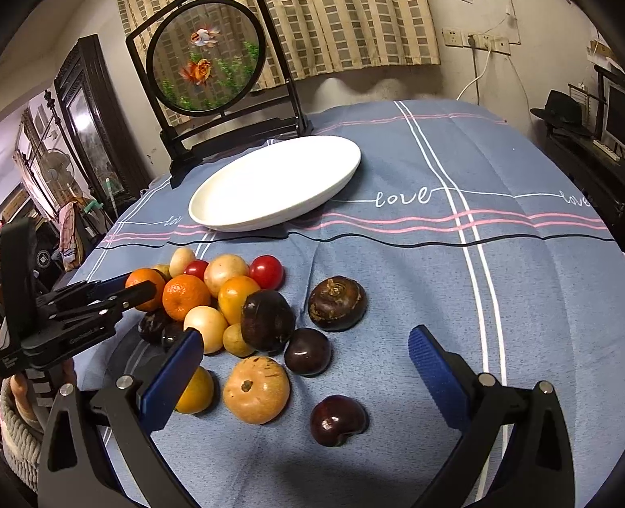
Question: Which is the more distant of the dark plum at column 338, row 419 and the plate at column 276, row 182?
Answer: It would be the plate.

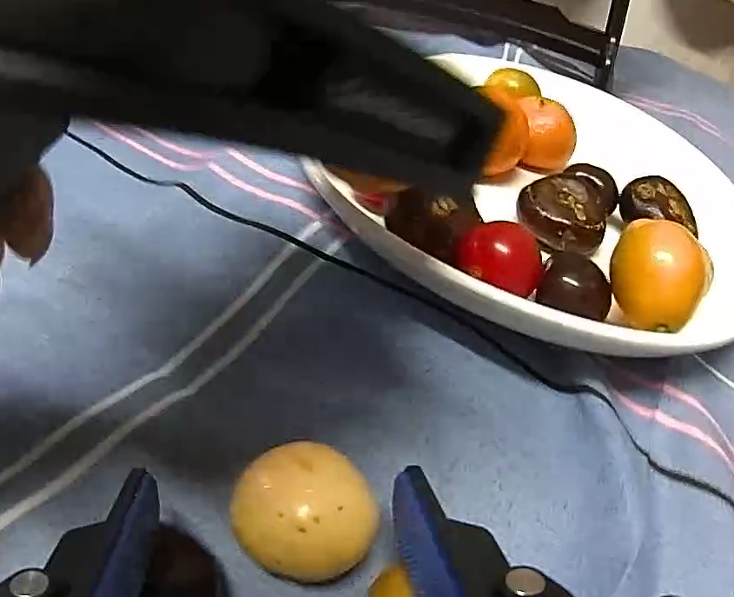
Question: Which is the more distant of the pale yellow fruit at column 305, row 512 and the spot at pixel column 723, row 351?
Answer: It would be the spot at pixel column 723, row 351.

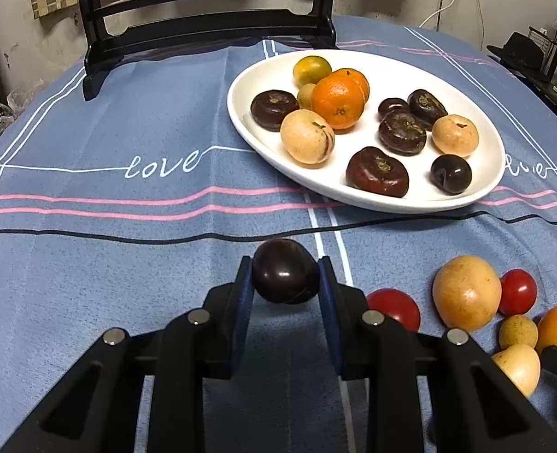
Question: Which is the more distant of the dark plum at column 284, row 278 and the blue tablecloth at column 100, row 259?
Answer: It would be the blue tablecloth.

